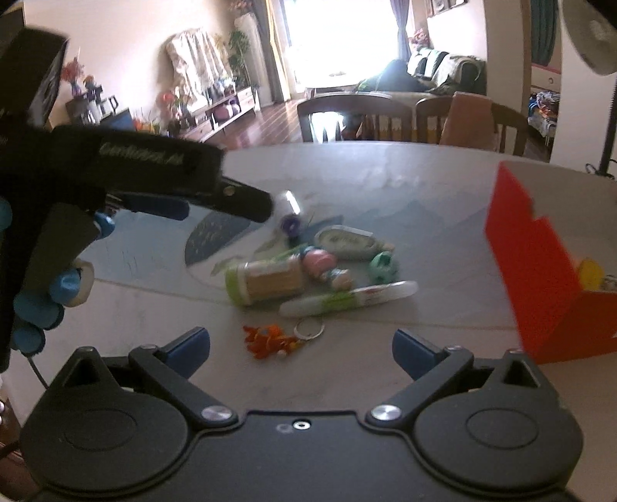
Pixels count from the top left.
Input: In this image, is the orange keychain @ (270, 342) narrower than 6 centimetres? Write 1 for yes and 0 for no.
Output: 1
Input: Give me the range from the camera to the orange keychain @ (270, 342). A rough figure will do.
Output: 10 inches.
